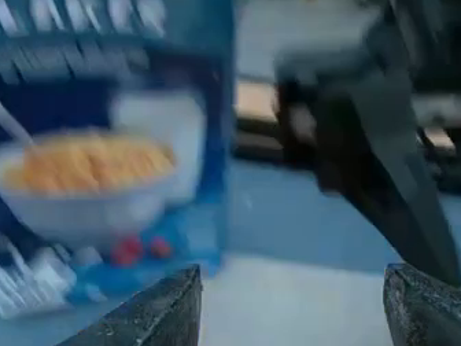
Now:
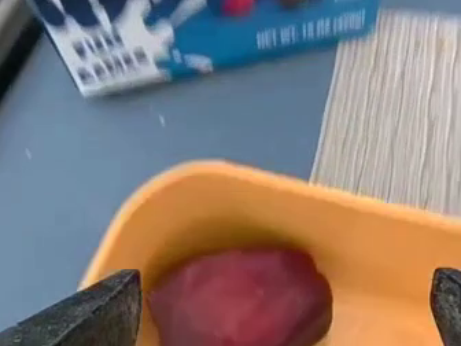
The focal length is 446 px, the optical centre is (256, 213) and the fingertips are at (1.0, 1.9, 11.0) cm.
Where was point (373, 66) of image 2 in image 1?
[220, 296]
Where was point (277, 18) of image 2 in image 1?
[151, 266]
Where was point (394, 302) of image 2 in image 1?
out of view
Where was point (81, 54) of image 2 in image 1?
[5, 291]
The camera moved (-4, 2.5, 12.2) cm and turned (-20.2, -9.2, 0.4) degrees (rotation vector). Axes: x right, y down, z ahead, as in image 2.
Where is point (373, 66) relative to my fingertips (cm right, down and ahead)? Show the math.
Same point in image 1: (220, 296)
Lens distortion: small
Without the rotation = (220, 296) rotated by (20.2, 9.2, -0.4) degrees = (293, 137)
Parallax in x = 293 − 373 = -80 px
Pixels from centre = 293 − 256 = 37 px
Depth = (focal length × move right − pixels from centre × move ahead) / parallax = (446 × (-4) − 37 × 12.2) / (-80) = (-1784 − 451.4) / (-80) = -2235.4 / (-80) = 27.9 cm
Right of the camera = (x − centre x) × depth / focal length = (373 − 256) × 27.9 / 446 = 7.3 cm
Down from the camera = (y − centre y) × depth / focal length = (66 − 213) × 27.9 / 446 = -9.2 cm
Offset = (right, down, depth) − fingertips = (7.3, -9.2, 27.9) − (1.0, 1.9, 11.0) = (6.3, -11.1, 16.9) cm
If I closed now, would that point be between the fingertips? no
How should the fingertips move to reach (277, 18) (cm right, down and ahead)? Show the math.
Same point in image 1: (151, 266)
Lens distortion: small
Without the rotation = (151, 266) rotated by (20.2, 9.2, -0.4) degrees = (224, 107)
Parallax in y = 107 − 18 = 89 px
Pixels from centre = 107 − 213 = -106 px
Depth = (focal length × move down − pixels from centre × move ahead) / parallax = (446 × 2.5 − (-106) × 12.2) / 89 = (1115 − (-1293.2)) / 89 = 2408.2 / 89 = 27.1 cm
Right of the camera = (x − centre x) × depth / focal length = (277 − 256) × 27.1 / 446 = 1.3 cm
Down from the camera = (y − centre y) × depth / focal length = (18 − 213) × 27.1 / 446 = -11.8 cm
Offset = (right, down, depth) − fingertips = (1.3, -11.8, 27.1) − (1.0, 1.9, 11.0) = (0.3, -13.7, 16.1) cm
If I closed now, would that point be between the fingertips? no
